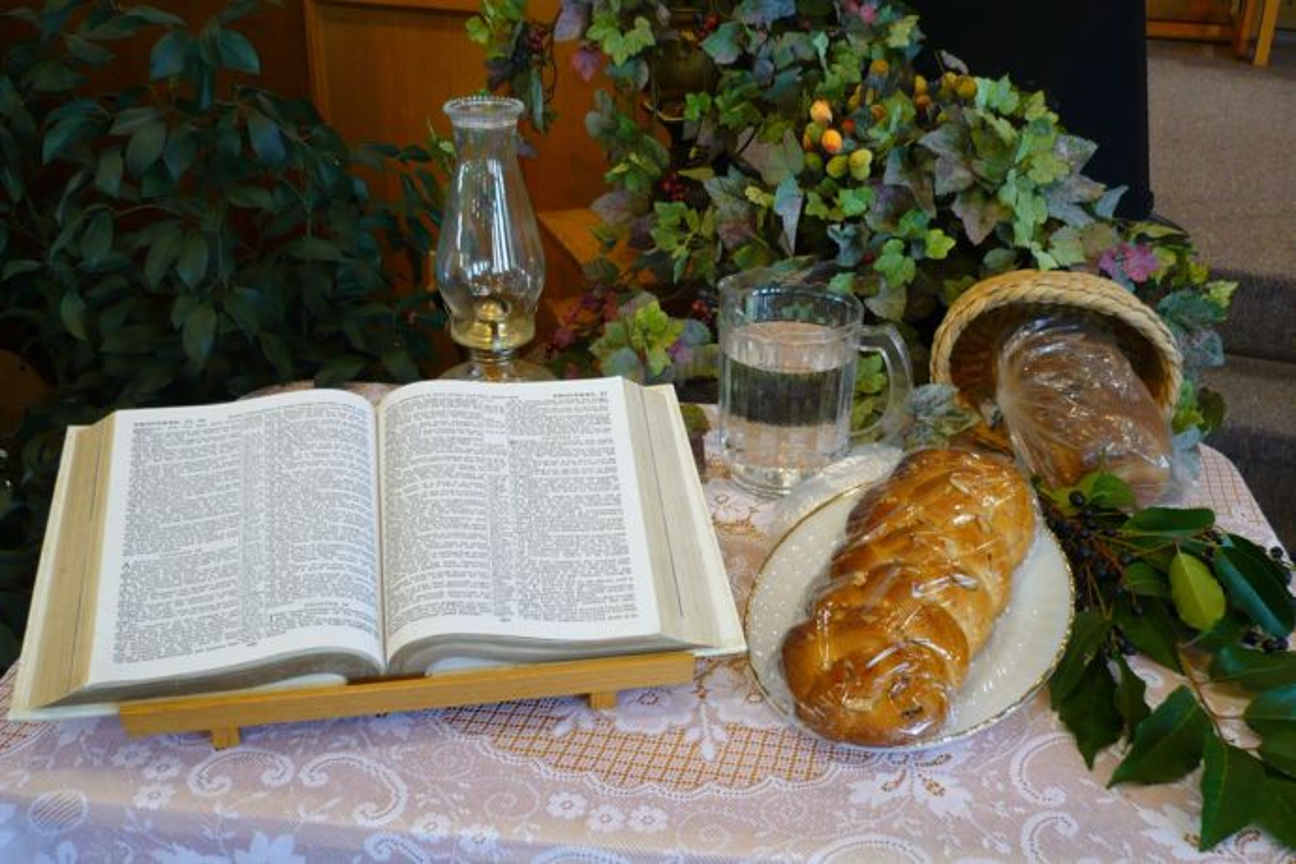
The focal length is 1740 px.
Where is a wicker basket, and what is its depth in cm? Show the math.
Location: (1050, 297)
Opposite edges: (940, 327), (1172, 335)
Apparent span = √((1172 - 940)² + (335 - 327)²) = 232 px
Actual span ≈ 22.9 cm
Depth = focal length × actual span / apparent span = 1740 × 22.9 / 232 = 171.8 cm
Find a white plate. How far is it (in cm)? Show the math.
Location: (987, 671)
Opposite edges: (754, 592), (1062, 648)
Apparent span = √((1062 - 754)² + (648 - 592)²) = 313 px
Actual span ≈ 26.1 cm
Depth = focal length × actual span / apparent span = 1740 × 26.1 / 313 = 145.1 cm
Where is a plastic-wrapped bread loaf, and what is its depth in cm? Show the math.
Location: (910, 596)
Opposite edges: (827, 735), (992, 457)
Apparent span = √((992 - 827)² + (735 - 457)²) = 323 px
Actual span ≈ 25.9 cm
Depth = focal length × actual span / apparent span = 1740 × 25.9 / 323 = 139.5 cm
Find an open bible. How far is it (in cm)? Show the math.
Location: (369, 538)
Opposite edges: (42, 571), (701, 509)
Apparent span = √((701 - 42)² + (571 - 509)²) = 662 px
Actual span ≈ 54.2 cm
Depth = focal length × actual span / apparent span = 1740 × 54.2 / 662 = 142.5 cm
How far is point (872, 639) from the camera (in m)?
1.346
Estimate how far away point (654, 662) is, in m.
1.376
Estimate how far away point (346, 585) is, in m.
1.372
